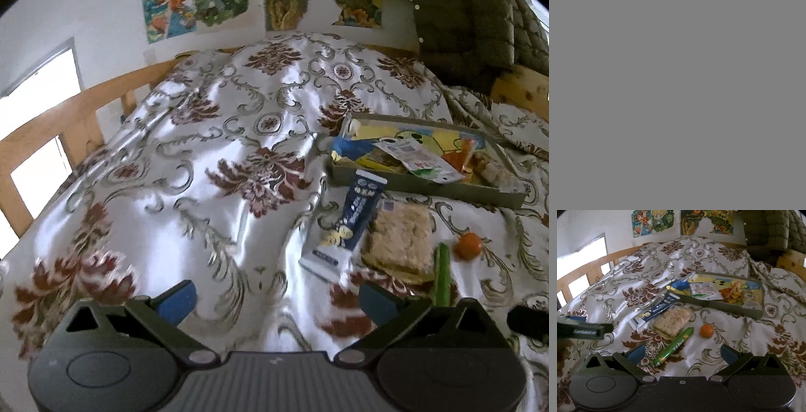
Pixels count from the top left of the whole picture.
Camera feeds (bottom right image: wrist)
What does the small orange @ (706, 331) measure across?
0.038 m
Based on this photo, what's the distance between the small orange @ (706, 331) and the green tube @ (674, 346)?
0.088 m
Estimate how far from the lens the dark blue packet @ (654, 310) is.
0.348 m
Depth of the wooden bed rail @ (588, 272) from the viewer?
0.460 m
